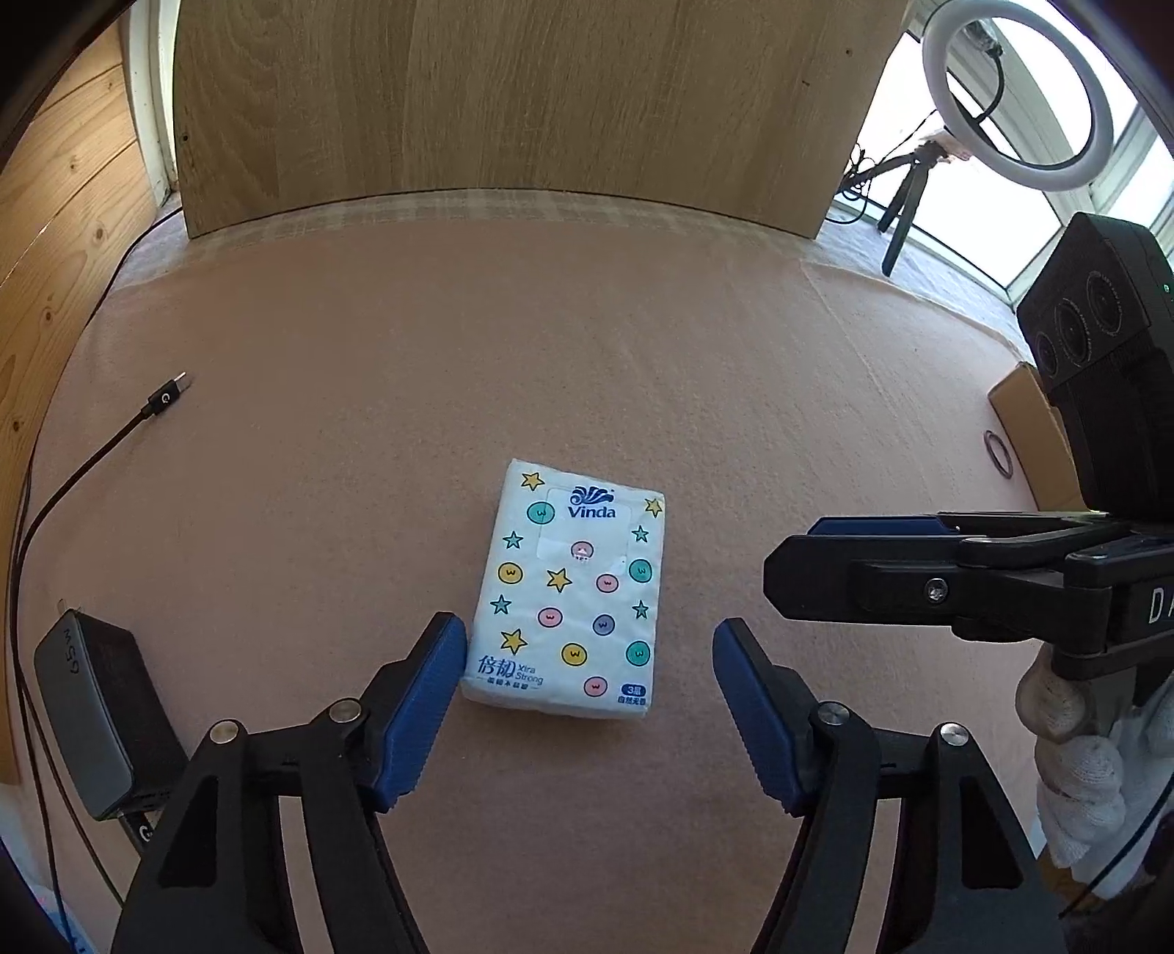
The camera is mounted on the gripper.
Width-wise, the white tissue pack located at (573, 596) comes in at 2.1 inches.
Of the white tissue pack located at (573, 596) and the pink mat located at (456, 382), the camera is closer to the white tissue pack.
